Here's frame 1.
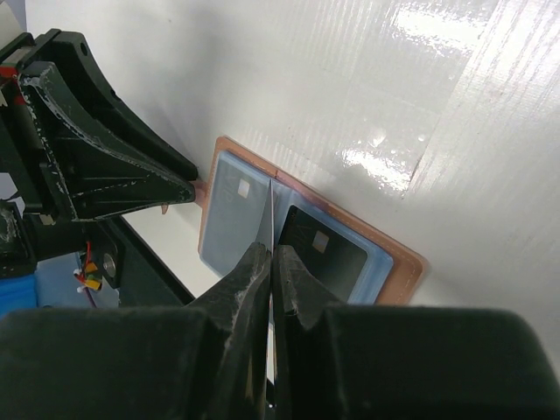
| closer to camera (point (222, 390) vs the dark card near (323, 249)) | point (222, 390) |
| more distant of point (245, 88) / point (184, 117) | point (184, 117) |
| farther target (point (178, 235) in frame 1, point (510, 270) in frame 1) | point (178, 235) in frame 1 |
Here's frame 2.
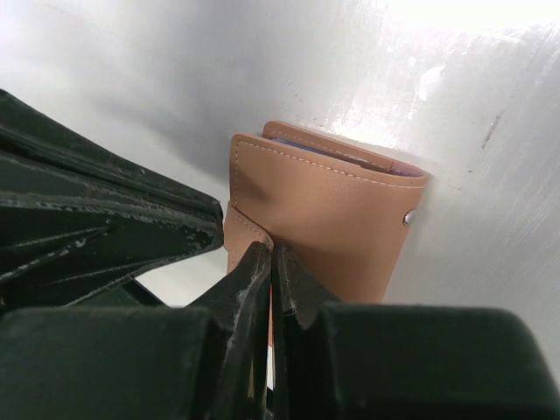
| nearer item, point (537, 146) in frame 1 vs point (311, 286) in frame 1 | point (311, 286) in frame 1 |
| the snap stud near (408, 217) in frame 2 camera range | 126 mm |
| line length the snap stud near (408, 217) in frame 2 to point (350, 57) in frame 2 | 63 mm |
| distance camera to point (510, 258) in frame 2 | 122 mm |
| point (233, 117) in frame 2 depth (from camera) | 165 mm |
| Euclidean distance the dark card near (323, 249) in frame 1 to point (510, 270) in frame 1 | 87 mm |
